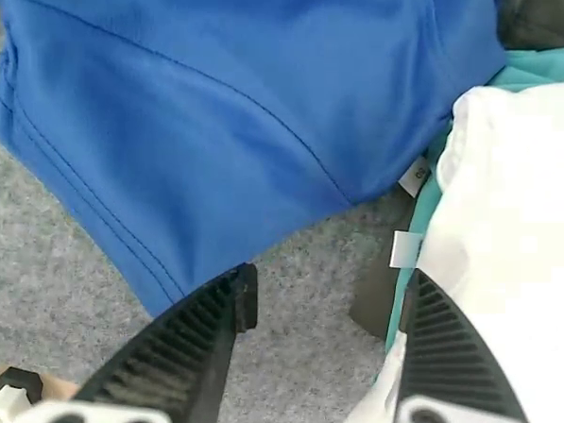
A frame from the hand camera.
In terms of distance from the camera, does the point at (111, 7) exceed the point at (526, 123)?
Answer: Yes.
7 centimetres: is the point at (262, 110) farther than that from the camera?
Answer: Yes.
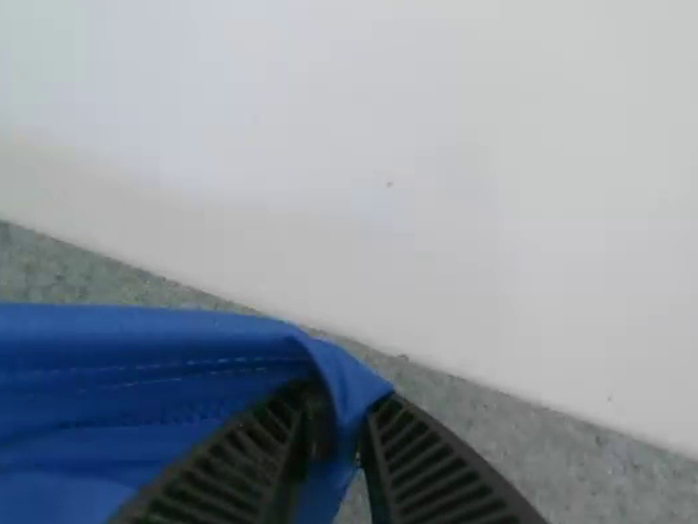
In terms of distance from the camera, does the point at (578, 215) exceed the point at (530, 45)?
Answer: Yes.
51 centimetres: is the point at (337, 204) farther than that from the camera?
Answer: No.
